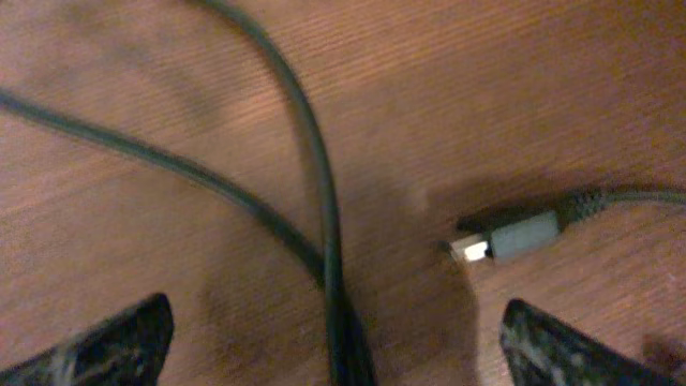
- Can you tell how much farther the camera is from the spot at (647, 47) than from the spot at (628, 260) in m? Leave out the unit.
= 0.025
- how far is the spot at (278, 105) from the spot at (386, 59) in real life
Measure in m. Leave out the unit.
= 0.046
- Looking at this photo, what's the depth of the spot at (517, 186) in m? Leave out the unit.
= 0.121
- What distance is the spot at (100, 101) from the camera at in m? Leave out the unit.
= 0.131
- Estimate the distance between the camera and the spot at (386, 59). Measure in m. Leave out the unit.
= 0.137
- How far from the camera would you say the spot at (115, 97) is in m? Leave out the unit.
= 0.131
